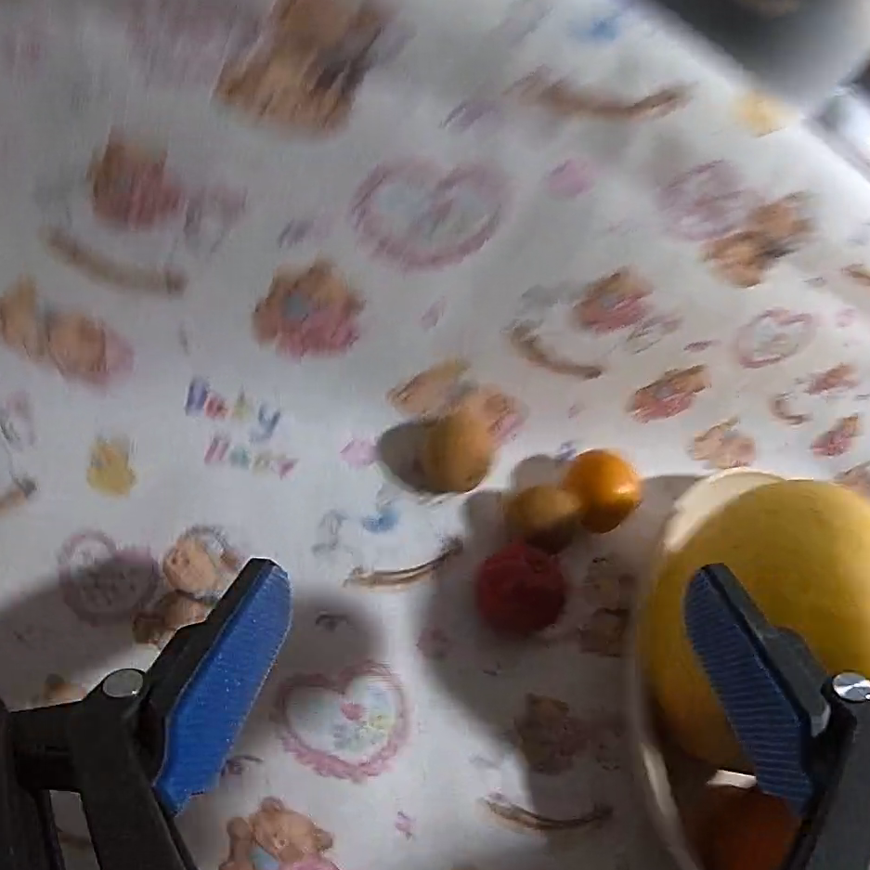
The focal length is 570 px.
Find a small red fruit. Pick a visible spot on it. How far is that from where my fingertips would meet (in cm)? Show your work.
Where the fingertips would meet: pixel (482, 560), depth ≈ 13.1 cm
Small red fruit: pixel (520, 586), depth ≈ 15.8 cm
Forward = object depth − fingertip depth = 15.8 − 13.1 = 2.7 cm
Right of the fingertips ≈ 1.1 cm
Down from the fingertips ≈ 1.5 cm
Distance = √(forward² + right² + down²) = √(2.7² + 1.1² + 1.5²) = 3.3 cm
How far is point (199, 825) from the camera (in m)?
0.10
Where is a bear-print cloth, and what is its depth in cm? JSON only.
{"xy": [81, 359], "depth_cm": 13.9}
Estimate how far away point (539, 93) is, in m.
0.11
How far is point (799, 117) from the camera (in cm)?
13.0
